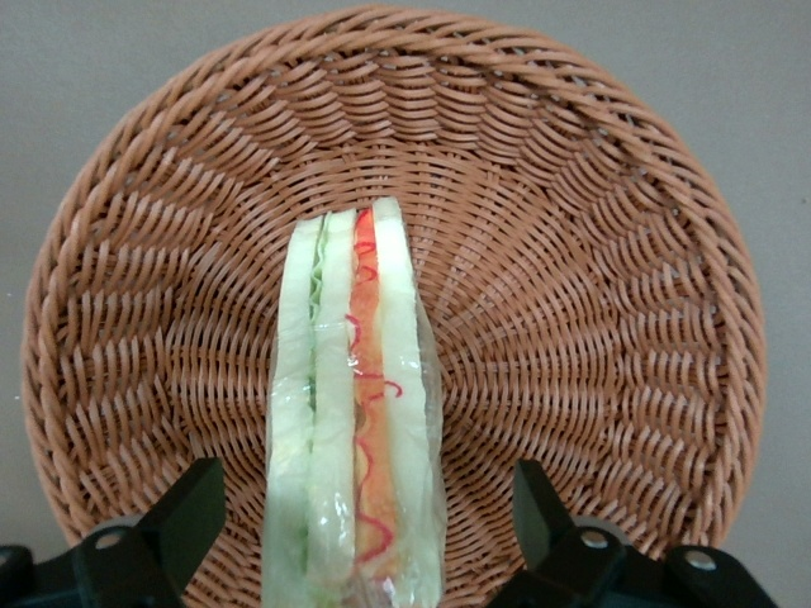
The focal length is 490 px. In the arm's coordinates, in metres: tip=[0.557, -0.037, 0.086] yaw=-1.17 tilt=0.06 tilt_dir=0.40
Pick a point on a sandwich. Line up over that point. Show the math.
Sandwich: at (355, 418)
Spot straight below the gripper: (372, 467)
Error right in the image ≈ -0.004 m
Error up in the image ≈ 0.022 m
Image right, in the arm's axes = (cos(yaw), sin(yaw)) = (cos(-1.17), sin(-1.17)) = (0.390, -0.921)
Image up, in the arm's axes = (-sin(yaw), cos(yaw)) = (0.921, 0.390)
Move = error right · image right + error up · image up = -0.004 · (0.390, -0.921) + 0.022 · (0.921, 0.390) = (0.019, 0.012) m
New position = tip + move = (0.557, -0.037) + (0.019, 0.012) = (0.576, -0.025) m
Distance to move = √(0.019² + 0.012²) = 0.022 m
Lined up already (within 0.02 m)? 0.022 ≥ 0.02, so no
